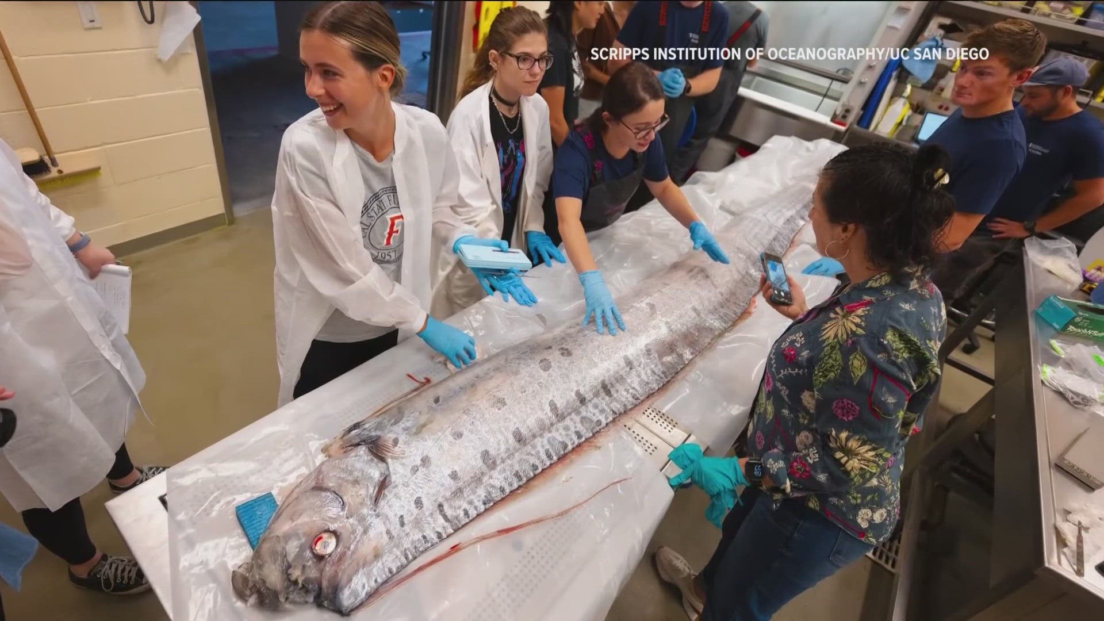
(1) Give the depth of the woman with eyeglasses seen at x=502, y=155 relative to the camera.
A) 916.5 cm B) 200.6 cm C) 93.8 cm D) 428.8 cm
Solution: B) 200.6 cm
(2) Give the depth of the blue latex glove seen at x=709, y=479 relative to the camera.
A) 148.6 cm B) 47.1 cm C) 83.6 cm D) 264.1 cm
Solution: A) 148.6 cm
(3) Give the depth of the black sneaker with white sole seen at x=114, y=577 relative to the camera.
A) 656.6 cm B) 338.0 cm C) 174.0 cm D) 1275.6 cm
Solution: C) 174.0 cm
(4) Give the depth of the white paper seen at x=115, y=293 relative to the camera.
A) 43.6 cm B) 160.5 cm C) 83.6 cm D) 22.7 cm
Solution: B) 160.5 cm
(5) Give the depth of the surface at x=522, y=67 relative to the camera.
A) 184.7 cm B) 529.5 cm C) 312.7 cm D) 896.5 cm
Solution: A) 184.7 cm
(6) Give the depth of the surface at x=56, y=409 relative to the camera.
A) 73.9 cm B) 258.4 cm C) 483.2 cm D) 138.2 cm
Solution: D) 138.2 cm
